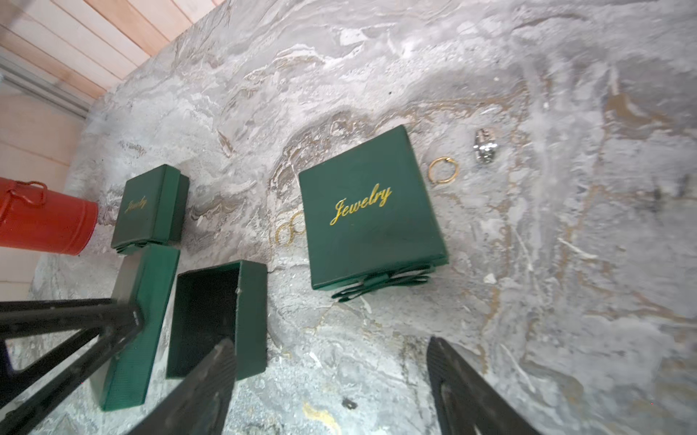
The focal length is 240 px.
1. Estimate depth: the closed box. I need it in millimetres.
159 mm
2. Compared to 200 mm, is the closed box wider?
no
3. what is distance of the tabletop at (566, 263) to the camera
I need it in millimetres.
136 mm
